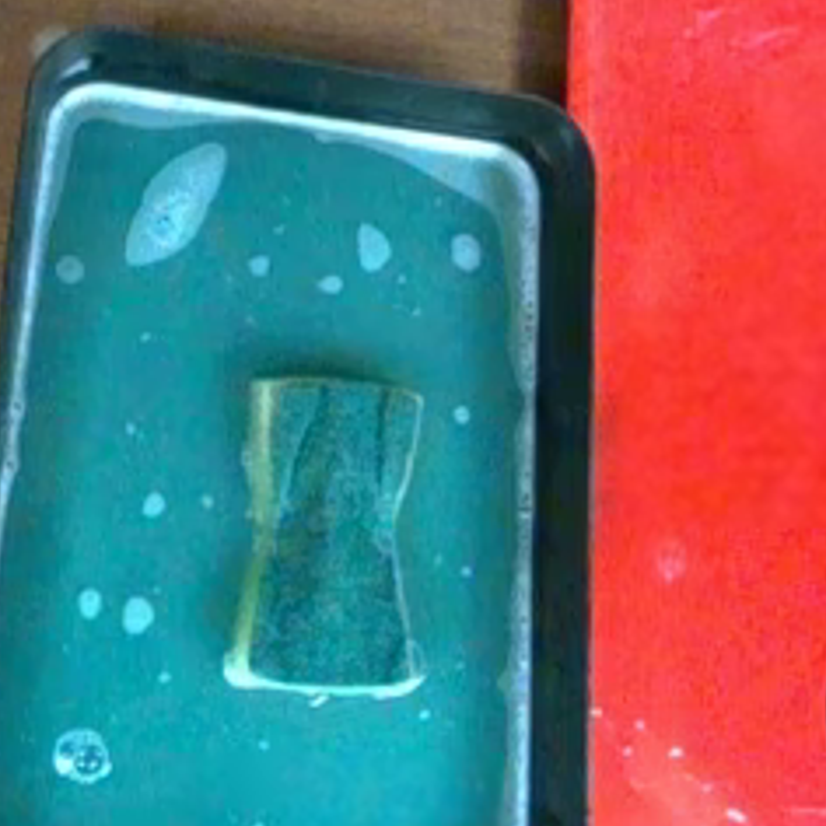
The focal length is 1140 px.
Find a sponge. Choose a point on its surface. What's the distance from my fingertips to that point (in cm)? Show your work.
Where the fingertips would meet: pixel (273, 668), depth ≈ 9.5 cm
Sponge: pixel (323, 631), depth ≈ 35.0 cm
Forward = object depth − fingertip depth = 35.0 − 9.5 = 25.5 cm
Right of the fingertips ≈ 1.3 cm
Down from the fingertips ≈ 7.9 cm
Straight-line distance = √(forward² + right² + down²) = √(25.5² + 1.3² + 7.9²) = 26.7 cm
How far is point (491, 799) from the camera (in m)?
0.358
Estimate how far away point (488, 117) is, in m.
0.390
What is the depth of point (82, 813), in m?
0.332
